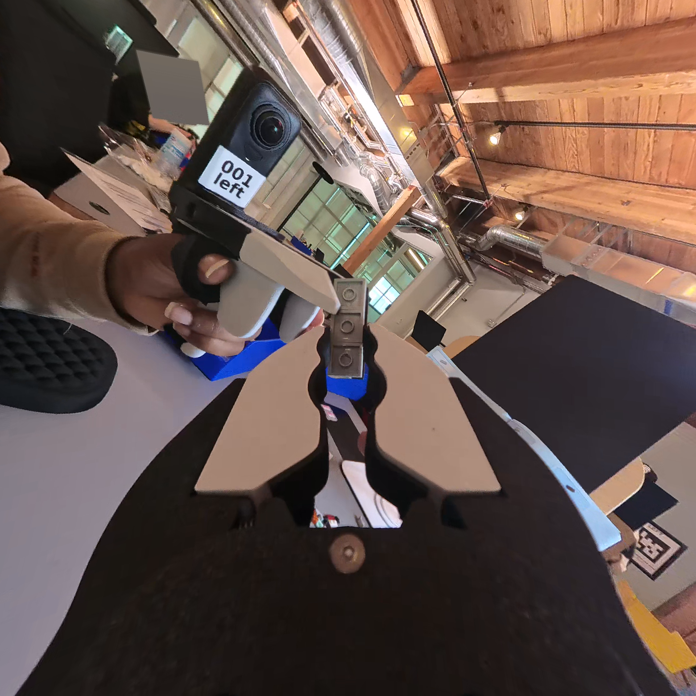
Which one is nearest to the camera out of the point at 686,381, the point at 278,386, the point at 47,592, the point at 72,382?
the point at 278,386

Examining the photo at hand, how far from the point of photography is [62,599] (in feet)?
0.61

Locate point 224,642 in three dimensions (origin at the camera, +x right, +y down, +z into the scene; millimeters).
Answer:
(-17, 41, 40)

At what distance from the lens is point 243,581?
46 millimetres

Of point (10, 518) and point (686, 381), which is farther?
point (686, 381)

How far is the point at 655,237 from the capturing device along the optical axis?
298.3 cm

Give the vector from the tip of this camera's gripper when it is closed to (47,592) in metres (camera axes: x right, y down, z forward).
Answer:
(-0.190, 0.163, 0.041)

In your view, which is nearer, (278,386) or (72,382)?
(278,386)

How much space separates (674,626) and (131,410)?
2.86 m

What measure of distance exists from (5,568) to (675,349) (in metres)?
0.79

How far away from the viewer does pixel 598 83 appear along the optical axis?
1957mm

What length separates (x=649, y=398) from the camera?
1.427 ft

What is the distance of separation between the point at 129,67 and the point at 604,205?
4180mm

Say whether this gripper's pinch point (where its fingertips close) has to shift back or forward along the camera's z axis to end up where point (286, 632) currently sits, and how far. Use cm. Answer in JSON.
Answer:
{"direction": "back", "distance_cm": 10.3}

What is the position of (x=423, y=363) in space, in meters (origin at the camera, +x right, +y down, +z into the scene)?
(0.026, 0.005, 0.102)

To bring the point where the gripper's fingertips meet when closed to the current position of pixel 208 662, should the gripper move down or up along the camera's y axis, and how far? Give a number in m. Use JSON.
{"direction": "down", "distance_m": 0.050}

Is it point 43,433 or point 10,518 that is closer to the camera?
point 10,518

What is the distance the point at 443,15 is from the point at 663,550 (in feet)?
15.71

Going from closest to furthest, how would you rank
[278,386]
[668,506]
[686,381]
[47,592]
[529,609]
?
[529,609]
[278,386]
[47,592]
[686,381]
[668,506]

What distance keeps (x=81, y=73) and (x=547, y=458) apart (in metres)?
1.50

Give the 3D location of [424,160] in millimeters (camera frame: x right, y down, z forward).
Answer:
(1019, -2510, 3899)

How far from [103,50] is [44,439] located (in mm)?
1307

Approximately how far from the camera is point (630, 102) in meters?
2.27

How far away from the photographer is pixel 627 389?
17.71 inches

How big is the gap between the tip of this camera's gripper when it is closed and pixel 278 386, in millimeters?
61

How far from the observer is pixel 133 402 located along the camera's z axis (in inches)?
13.31

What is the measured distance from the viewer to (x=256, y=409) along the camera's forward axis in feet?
0.27
